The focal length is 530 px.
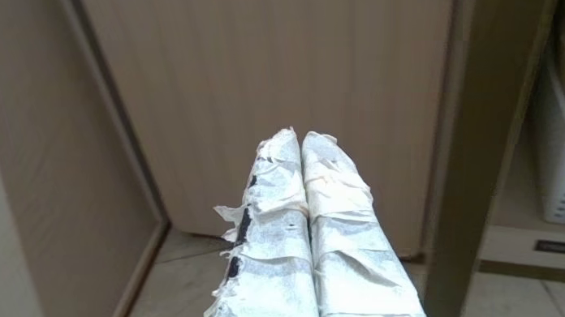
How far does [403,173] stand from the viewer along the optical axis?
706mm

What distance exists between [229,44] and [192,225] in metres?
0.398

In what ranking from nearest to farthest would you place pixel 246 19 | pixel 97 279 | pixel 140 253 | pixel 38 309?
pixel 246 19 → pixel 38 309 → pixel 97 279 → pixel 140 253

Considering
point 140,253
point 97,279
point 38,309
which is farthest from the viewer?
point 140,253

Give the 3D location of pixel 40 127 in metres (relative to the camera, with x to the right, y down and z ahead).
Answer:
(-0.294, -0.037, 0.628)

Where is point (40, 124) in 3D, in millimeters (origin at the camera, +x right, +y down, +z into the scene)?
(-294, -41, 627)

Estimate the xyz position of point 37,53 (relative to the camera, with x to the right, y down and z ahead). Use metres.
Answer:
(-0.288, -0.124, 0.610)

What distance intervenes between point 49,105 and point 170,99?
150mm

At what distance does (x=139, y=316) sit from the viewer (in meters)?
0.865

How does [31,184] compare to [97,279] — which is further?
[97,279]

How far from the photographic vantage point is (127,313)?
864 mm

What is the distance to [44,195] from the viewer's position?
0.648 meters

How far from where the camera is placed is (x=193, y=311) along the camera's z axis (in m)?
0.863

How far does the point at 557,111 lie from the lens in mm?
752

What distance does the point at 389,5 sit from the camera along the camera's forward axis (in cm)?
53.5

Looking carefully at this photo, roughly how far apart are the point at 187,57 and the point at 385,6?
236mm

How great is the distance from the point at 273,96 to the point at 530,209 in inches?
18.80

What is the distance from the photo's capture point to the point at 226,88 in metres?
0.655

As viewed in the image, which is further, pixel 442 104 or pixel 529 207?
pixel 529 207

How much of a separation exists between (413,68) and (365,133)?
0.373 ft

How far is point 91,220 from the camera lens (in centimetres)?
75.5

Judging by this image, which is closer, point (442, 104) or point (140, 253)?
point (442, 104)

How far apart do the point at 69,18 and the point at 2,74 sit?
0.416 ft
